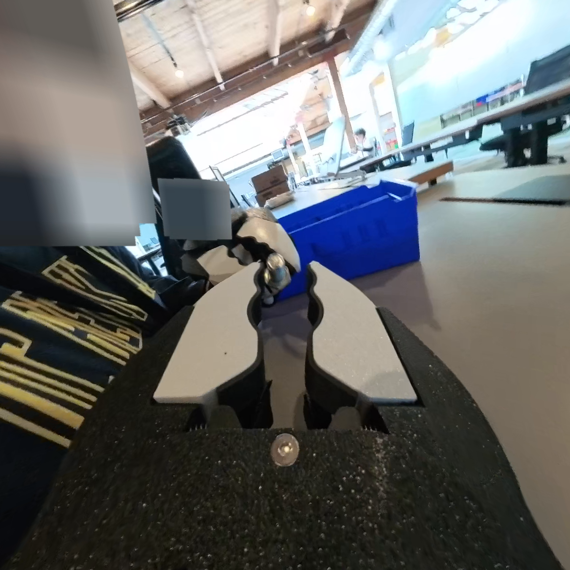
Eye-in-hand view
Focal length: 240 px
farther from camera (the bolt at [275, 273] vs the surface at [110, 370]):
The surface at [110, 370].
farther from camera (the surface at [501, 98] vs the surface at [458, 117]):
The surface at [458, 117].
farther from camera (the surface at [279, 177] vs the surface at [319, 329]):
The surface at [279, 177].
